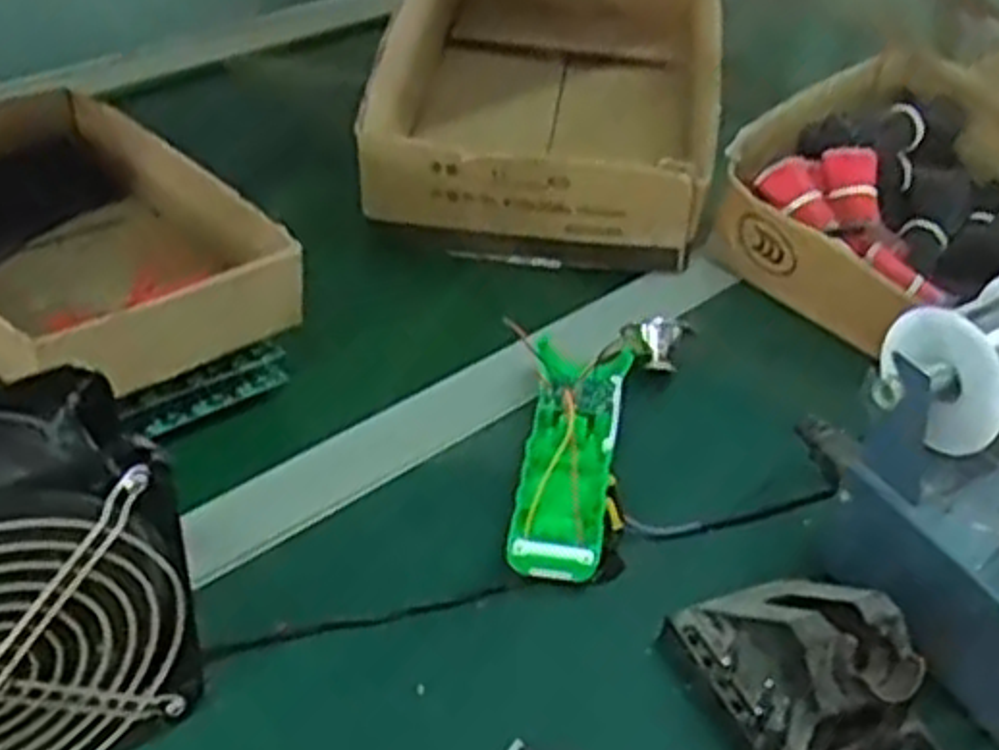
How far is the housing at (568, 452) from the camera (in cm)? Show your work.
Edge pixels: (610, 354), (577, 583)
Physical span ≈ 11.6 cm
Span in pixels = √((610 - 577)² + (583 - 354)²) = 231 px
Focal length ≈ 1210 px
Distance from the camera = focal length · physical span / span in pixels = 1210 · 11.6 / 231 = 60.8 cm
